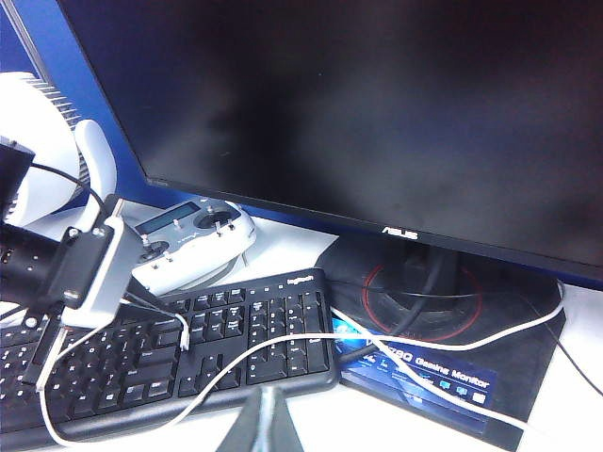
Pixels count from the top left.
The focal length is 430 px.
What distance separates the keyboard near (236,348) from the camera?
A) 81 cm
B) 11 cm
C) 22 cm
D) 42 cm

D) 42 cm

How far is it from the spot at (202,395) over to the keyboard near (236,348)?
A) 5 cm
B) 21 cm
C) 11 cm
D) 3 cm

A) 5 cm

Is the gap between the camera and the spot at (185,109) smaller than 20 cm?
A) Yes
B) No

B) No

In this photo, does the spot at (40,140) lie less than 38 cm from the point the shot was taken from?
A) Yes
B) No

B) No

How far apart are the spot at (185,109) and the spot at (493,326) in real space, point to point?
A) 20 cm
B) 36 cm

B) 36 cm

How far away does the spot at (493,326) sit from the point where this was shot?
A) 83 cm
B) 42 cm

B) 42 cm

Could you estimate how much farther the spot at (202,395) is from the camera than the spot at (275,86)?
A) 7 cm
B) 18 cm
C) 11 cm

A) 7 cm

